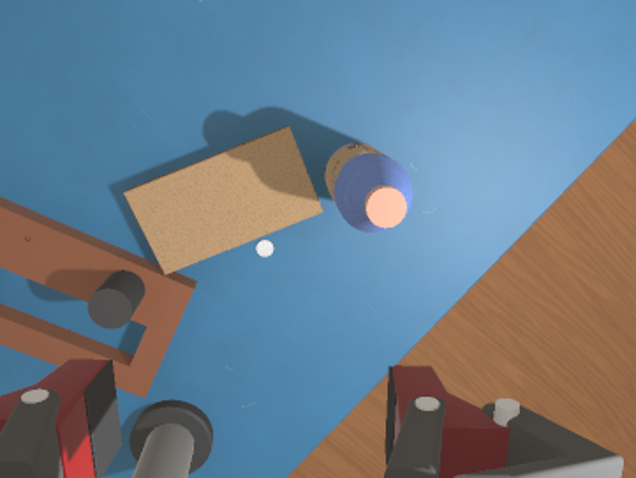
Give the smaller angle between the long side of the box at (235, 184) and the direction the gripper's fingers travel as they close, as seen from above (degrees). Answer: Approx. 22°.
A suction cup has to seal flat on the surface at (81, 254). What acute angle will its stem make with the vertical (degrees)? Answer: Approx. 1°.
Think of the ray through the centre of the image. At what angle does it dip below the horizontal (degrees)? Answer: Approx. 77°.
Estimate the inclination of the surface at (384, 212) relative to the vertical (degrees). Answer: Approx. 90°.
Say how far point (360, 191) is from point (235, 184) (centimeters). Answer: Approx. 18.0 cm.
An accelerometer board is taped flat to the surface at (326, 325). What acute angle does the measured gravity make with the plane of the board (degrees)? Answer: Approx. 90°.
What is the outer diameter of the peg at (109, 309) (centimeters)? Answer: Approx. 3.9 cm.
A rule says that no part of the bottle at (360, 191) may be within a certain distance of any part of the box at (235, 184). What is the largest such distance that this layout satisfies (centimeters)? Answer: Approx. 1.3 cm.
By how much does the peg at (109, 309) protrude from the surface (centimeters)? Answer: Approx. 6.2 cm.
